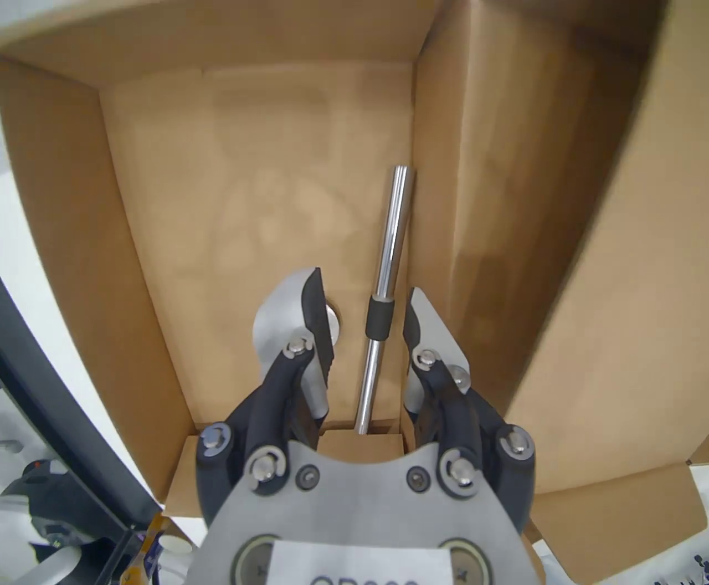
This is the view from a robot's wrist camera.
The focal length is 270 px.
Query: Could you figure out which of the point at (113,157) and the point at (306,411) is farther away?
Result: the point at (113,157)
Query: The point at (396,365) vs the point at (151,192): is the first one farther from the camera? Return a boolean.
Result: true
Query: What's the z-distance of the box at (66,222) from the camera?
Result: roughly 13.8 cm
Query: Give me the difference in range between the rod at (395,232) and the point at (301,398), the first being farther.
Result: roughly 9.6 cm
